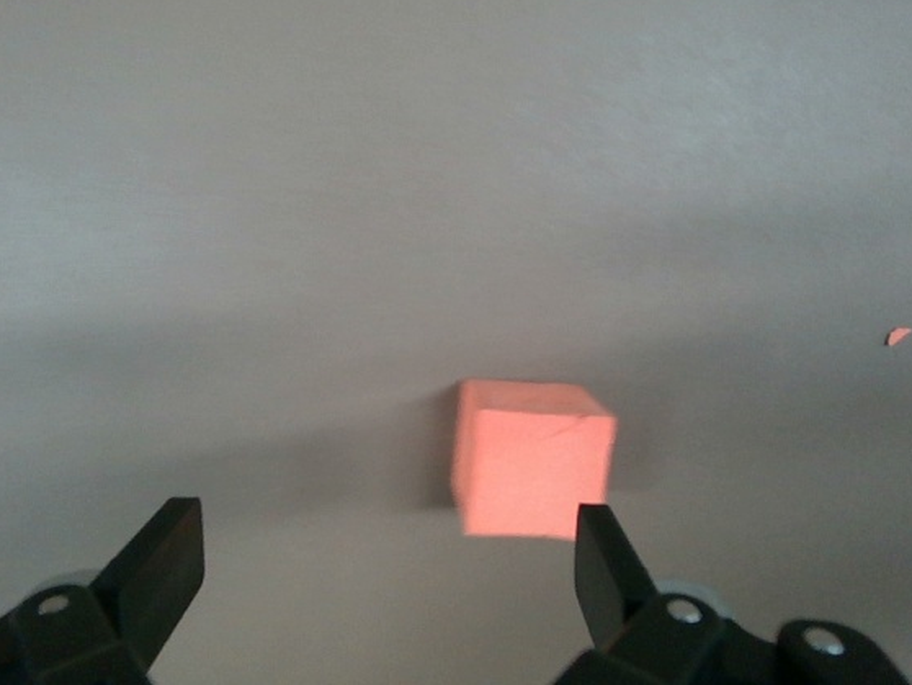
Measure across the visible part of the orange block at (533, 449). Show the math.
Real span ~ 7.5 cm
Edge pixels: (529, 535), (537, 384)
Span in pixels = sqrt((537 - 529)**2 + (535 - 384)**2) = 151 px
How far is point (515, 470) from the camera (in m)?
0.29
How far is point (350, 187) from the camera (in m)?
0.32
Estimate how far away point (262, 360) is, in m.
0.33
